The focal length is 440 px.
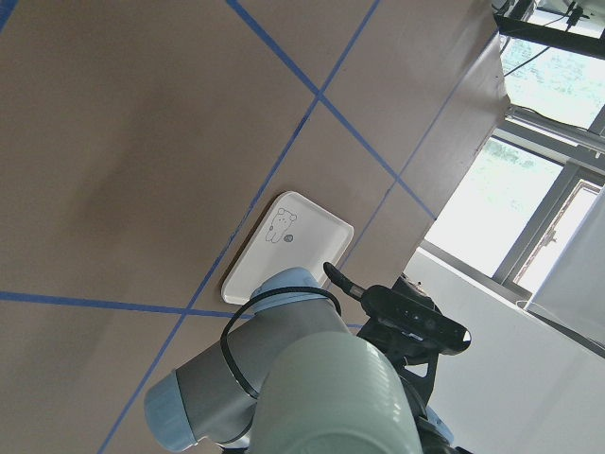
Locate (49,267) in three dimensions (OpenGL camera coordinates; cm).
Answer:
(-28.2, -4.3, -48.9)

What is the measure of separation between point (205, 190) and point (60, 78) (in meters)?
0.235

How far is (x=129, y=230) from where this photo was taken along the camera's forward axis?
0.541 meters

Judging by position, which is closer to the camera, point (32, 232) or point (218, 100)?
point (32, 232)

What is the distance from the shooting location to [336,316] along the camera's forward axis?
0.459 metres

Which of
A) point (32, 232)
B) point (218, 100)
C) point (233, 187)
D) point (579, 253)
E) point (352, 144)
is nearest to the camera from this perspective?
point (32, 232)

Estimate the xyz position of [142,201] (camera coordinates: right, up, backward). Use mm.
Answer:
(-195, 33, -535)

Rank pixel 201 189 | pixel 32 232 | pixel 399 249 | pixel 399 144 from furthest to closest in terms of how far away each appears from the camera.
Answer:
pixel 399 249 → pixel 399 144 → pixel 201 189 → pixel 32 232

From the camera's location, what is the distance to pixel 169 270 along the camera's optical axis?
628 millimetres

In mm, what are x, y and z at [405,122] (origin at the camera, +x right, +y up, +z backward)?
(210, 218, -899)

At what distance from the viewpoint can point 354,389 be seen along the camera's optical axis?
15.2cm

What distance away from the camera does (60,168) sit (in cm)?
44.2

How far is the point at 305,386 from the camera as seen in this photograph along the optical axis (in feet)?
0.511

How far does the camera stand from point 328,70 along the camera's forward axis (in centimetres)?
65.6

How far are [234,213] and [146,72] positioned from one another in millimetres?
258

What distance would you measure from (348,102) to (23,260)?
0.519 meters

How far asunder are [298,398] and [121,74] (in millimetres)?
400

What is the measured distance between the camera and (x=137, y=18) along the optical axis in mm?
423

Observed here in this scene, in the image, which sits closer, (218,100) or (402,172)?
(218,100)

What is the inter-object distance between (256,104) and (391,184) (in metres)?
0.497

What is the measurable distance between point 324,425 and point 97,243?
45.9 cm

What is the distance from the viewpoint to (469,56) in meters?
0.957
